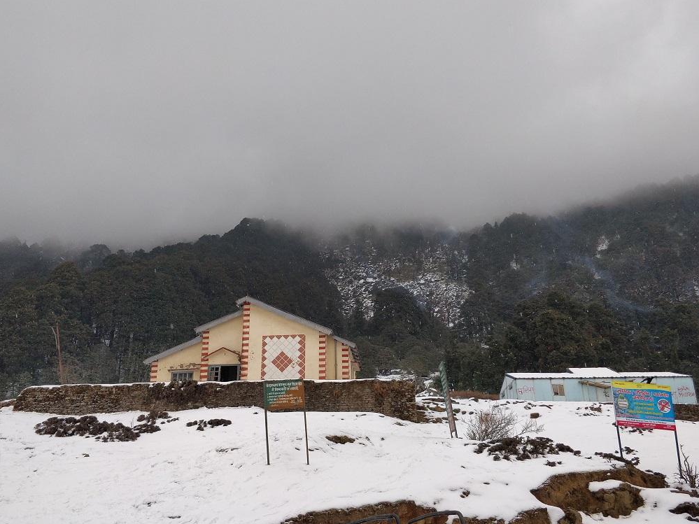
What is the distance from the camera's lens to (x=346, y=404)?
880 inches

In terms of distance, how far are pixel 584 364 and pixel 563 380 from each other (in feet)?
83.5

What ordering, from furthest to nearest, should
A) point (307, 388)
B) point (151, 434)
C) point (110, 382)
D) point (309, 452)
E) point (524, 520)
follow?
point (110, 382)
point (307, 388)
point (151, 434)
point (309, 452)
point (524, 520)

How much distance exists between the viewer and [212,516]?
11431 millimetres

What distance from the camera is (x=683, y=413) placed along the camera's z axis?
29881 mm

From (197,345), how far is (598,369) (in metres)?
37.2

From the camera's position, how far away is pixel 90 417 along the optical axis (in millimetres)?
20677

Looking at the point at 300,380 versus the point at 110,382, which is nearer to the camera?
the point at 300,380

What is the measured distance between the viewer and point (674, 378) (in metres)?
37.8

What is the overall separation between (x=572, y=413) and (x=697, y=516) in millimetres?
19017

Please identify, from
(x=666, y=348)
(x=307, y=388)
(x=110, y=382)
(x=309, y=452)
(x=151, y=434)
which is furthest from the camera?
(x=666, y=348)

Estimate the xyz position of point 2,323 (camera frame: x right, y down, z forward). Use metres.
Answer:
(-50.30, 9.00, 62.10)

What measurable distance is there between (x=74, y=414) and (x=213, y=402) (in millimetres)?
7632

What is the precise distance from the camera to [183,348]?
93.9 ft

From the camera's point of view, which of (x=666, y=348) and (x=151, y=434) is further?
(x=666, y=348)

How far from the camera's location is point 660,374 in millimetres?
38224

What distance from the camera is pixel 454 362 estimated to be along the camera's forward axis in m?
71.1

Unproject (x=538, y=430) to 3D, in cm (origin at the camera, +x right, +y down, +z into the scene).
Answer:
(903, 815, 2160)

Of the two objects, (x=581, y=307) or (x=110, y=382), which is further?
(x=581, y=307)

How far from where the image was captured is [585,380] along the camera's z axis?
3962 centimetres

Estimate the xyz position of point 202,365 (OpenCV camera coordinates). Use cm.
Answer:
(-939, 664, 2780)

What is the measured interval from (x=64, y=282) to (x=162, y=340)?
18.9 meters

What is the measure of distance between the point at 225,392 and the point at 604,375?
3484 centimetres
